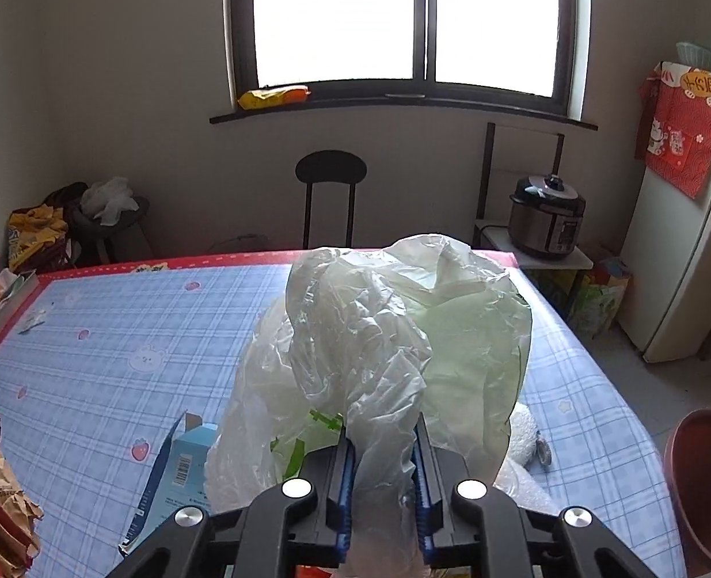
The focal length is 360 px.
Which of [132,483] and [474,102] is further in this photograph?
[474,102]

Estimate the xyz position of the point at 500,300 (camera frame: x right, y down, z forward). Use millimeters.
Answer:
(57, 4, 132)

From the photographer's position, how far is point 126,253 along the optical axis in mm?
1289

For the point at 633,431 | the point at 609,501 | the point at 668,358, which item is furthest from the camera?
the point at 668,358

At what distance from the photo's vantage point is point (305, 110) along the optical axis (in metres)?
1.178

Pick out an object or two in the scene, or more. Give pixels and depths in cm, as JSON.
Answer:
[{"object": "red pouch", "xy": [312, 575], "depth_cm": 17.9}, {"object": "black stool", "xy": [331, 178], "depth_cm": 116.4}, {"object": "blue carton", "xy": [180, 466], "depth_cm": 27.1}]

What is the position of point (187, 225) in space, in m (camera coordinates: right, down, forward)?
(-0.713, -0.284, 1.375)

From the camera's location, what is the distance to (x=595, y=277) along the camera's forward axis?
1.372 metres

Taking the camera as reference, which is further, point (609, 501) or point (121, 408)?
point (121, 408)

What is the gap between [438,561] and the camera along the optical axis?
0.056 m

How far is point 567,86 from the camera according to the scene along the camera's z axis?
1.233m

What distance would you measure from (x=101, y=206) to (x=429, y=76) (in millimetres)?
1332

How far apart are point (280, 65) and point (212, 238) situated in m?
0.770

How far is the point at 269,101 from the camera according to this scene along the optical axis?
3.716 feet

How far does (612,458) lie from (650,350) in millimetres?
1465

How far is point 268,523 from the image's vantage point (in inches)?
2.38

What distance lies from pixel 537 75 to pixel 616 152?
51.4cm

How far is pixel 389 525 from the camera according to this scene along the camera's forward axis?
0.087 metres
